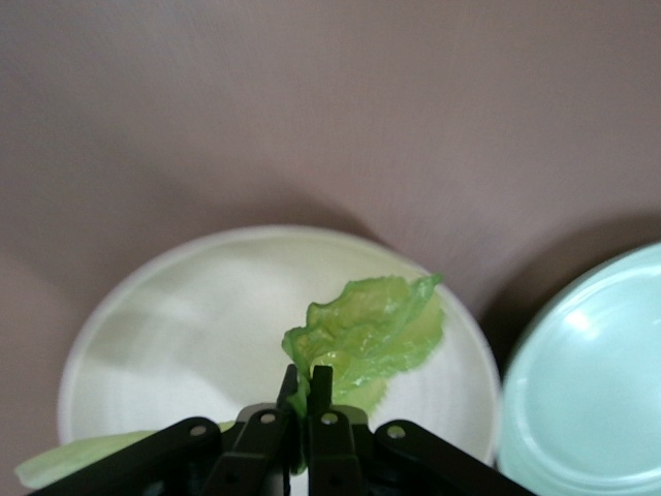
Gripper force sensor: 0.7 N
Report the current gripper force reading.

0.7 N

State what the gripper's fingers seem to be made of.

They look like black plastic or dark-coated metal, fastened with metal screws.

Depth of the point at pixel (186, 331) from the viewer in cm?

Roughly 21.1 centimetres from the viewpoint.

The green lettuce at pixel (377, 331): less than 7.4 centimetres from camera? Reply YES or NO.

NO

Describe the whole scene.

A black gripper holds a piece of leafy green lettuce over a cream-white plate. Another pale green piece lies at the lower left, and part of a light aqua dish shows on the right. They rest on a plain pinkish-grey surface.

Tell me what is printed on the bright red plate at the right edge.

The plate at the right edge is not red but pale aqua, and no print is visible on it.

